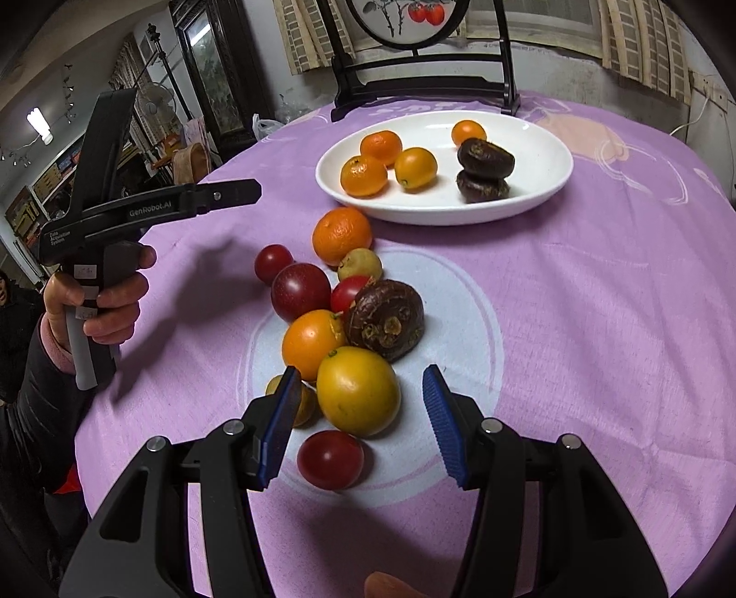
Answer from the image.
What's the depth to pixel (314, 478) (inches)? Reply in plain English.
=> 3.9 inches or so.
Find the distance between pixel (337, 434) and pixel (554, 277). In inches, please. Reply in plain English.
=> It comes to 6.2 inches.
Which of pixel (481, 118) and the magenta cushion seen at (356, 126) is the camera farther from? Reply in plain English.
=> I don't see a magenta cushion.
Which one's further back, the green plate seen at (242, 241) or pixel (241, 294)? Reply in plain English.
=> I can't answer that: there isn't a green plate in the photo.
